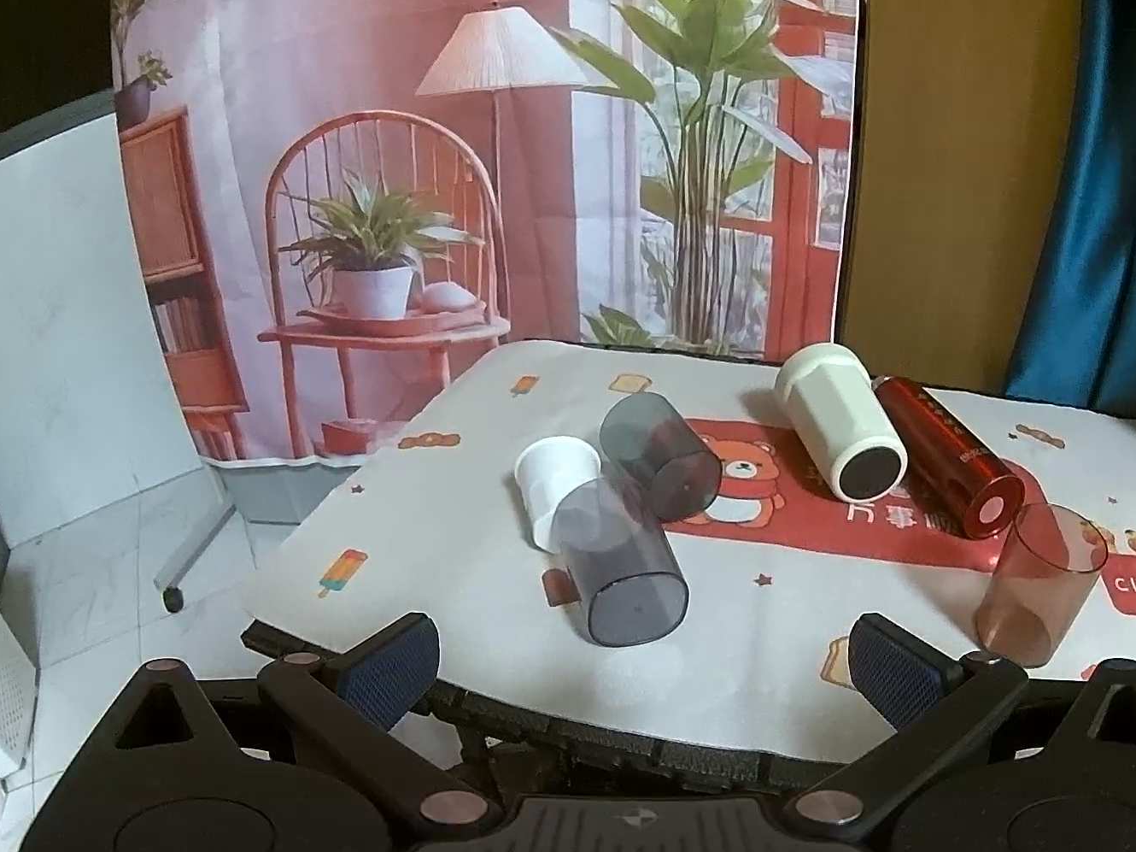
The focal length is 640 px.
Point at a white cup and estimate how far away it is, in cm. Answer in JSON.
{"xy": [554, 465], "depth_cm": 43.3}
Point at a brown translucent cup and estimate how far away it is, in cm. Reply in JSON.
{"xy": [1038, 608], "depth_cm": 31.0}
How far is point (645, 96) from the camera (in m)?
0.72
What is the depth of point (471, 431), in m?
0.58
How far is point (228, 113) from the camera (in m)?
0.73
